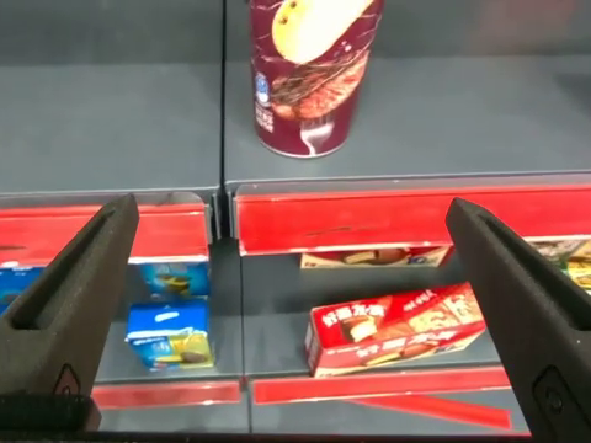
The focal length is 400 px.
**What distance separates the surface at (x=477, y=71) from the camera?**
12.2 inches

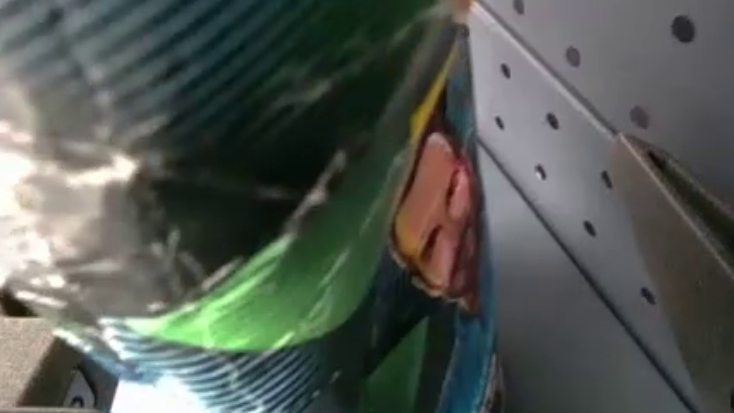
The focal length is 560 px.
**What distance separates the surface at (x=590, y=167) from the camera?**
6.1 inches

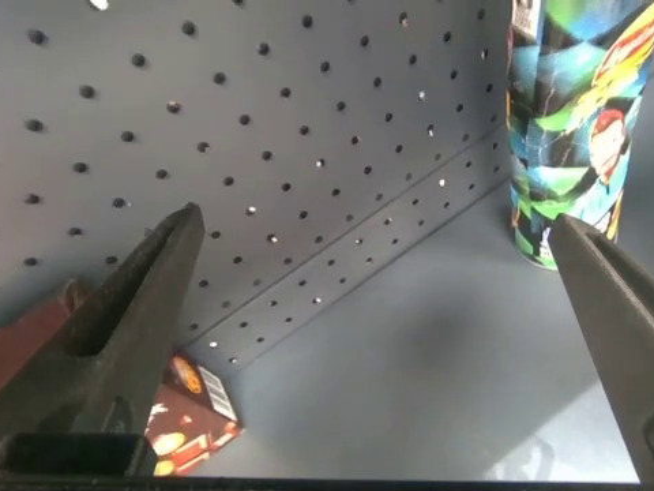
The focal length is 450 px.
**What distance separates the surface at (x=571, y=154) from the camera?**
8.7 inches

